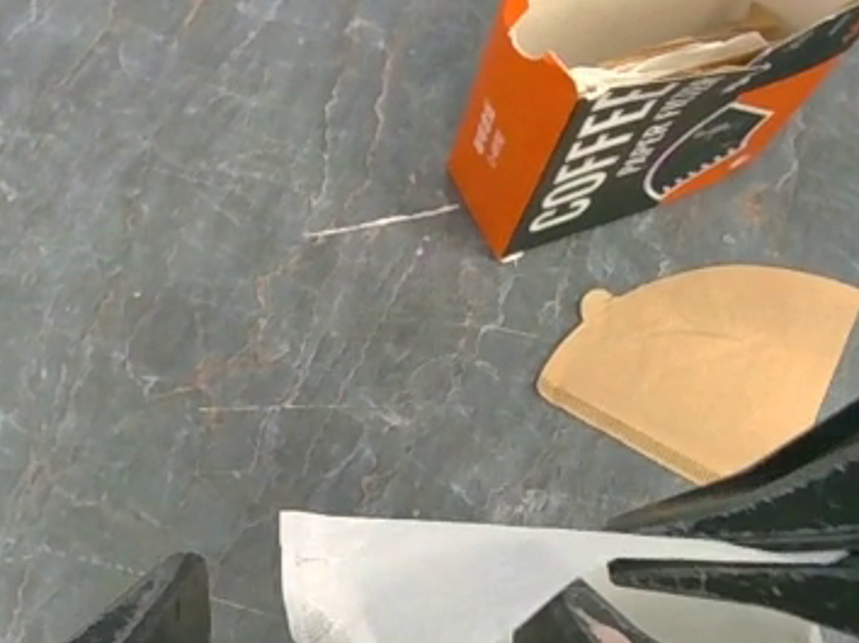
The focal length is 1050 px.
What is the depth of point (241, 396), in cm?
43.4
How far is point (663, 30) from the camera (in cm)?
41.9
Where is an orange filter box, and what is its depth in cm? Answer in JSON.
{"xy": [685, 10], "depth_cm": 41.4}
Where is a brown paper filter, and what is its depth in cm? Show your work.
Location: (692, 367)
Edge pixels: (583, 308), (822, 403)
Apparent span = √((822 - 583)² + (403 - 308)²) = 257 px
Real span ≈ 11.1 cm
Distance from the camera = focal length · real span / apparent span = 1050 · 11.1 / 257 = 45.4 cm
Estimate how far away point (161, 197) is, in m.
0.453
